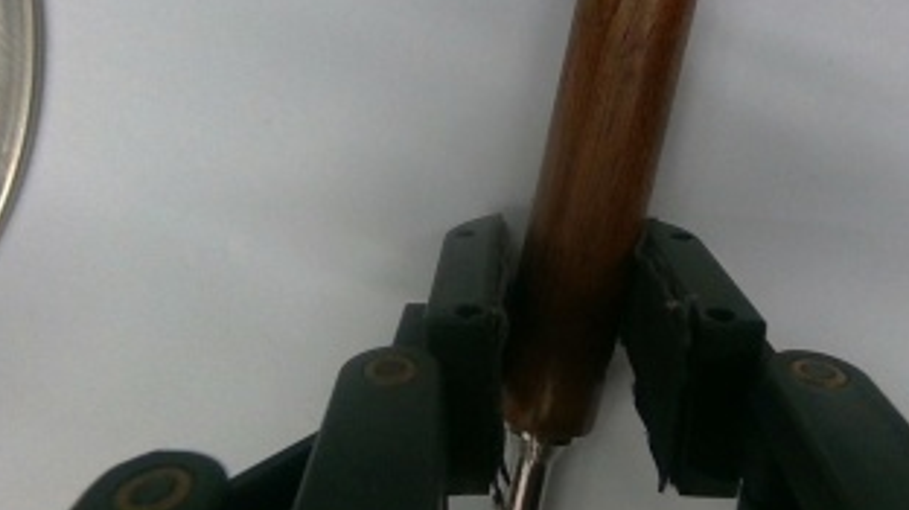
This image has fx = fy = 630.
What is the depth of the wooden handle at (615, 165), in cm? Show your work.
Real size ≈ 1.6 cm
Edge pixels: (545, 150), (654, 174)
Apparent size = √((654 - 545)² + (174 - 150)²) = 112 px
Distance = focal length · real size / apparent size = 630 · 1.6 / 112 = 9.0 cm
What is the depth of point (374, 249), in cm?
11.4
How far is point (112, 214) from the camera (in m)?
0.112
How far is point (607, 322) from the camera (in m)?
0.094
